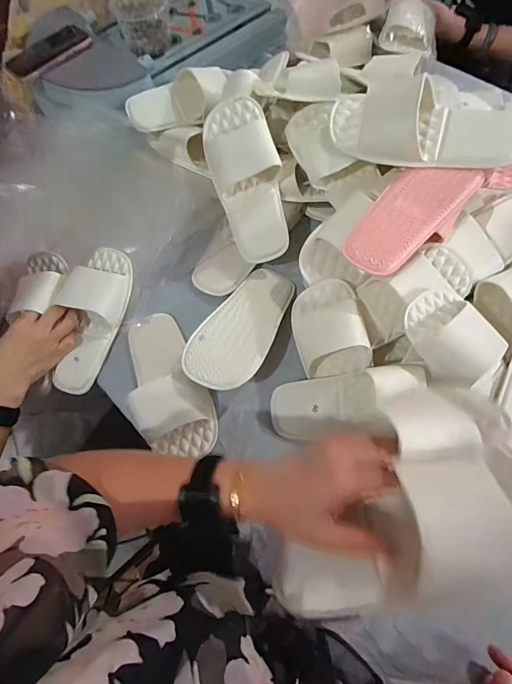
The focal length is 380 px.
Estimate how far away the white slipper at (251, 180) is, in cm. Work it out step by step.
Edges: (222, 100), (275, 259)
True span parallel to the image plane ≈ 26.1 cm
Span in pixels = √((275 − 222)² + (259 − 100)²) = 168 px
Depth = focal length × true span / span in pixels = 380 × 26.1 / 168 = 59.0 cm
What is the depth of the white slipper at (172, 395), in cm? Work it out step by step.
Edges: (135, 323), (199, 458)
True span parallel to the image plane ≈ 21.2 cm
Span in pixels = √((199 − 135)² + (458 − 323)²) = 149 px
Depth = focal length × true span / span in pixels = 380 × 21.2 / 149 = 54.1 cm
